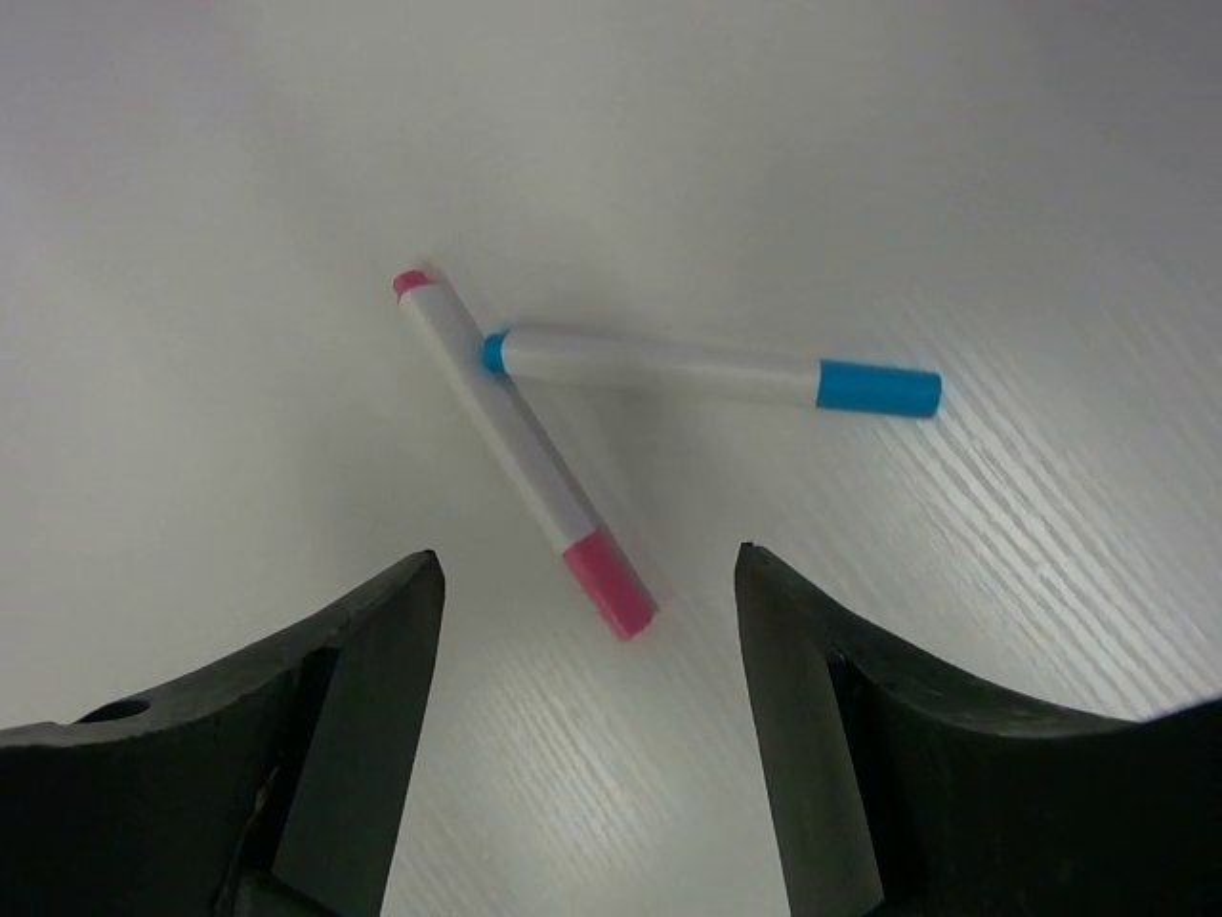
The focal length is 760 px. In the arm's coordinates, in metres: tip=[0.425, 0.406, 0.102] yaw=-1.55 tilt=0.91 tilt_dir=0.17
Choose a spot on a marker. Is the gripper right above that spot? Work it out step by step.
Marker: at (434, 310)
Where the gripper would land: (640, 536)
Gap right in the image ~ -0.058 m
Gap up in the image ~ 0.065 m
Image right, in the arm's axes = (cos(yaw), sin(yaw)) = (cos(-1.55), sin(-1.55)) = (0.021, -1.000)
Image up, in the arm's axes = (-sin(yaw), cos(yaw)) = (1.000, 0.021)
Move = gap right * image right + gap up * image up = -0.058 * (0.021, -1.000) + 0.065 * (1.000, 0.021) = (0.064, 0.059) m
New position = tip + move = (0.425, 0.406) + (0.064, 0.059) = (0.489, 0.465) m
Length of the move = sqrt(0.064**2 + 0.059**2) = 0.087 m
Lined up (within 0.02 m)? 0.087 >= 0.02, so no
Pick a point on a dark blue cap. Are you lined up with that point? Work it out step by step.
Dark blue cap: at (850, 386)
Where the gripper would land: (640, 536)
Gap right in the image ~ 0.056 m
Gap up in the image ~ 0.039 m
Image right, in the arm's axes = (cos(yaw), sin(yaw)) = (cos(-1.55), sin(-1.55)) = (0.021, -1.000)
Image up, in the arm's axes = (-sin(yaw), cos(yaw)) = (1.000, 0.021)
Move = gap right * image right + gap up * image up = 0.056 * (0.021, -1.000) + 0.039 * (1.000, 0.021) = (0.040, -0.055) m
New position = tip + move = (0.425, 0.406) + (0.040, -0.055) = (0.465, 0.351) m
Length of the move = sqrt(0.040**2 + (-0.055)**2) = 0.068 m
Lined up (within 0.02 m)? 0.068 >= 0.02, so no
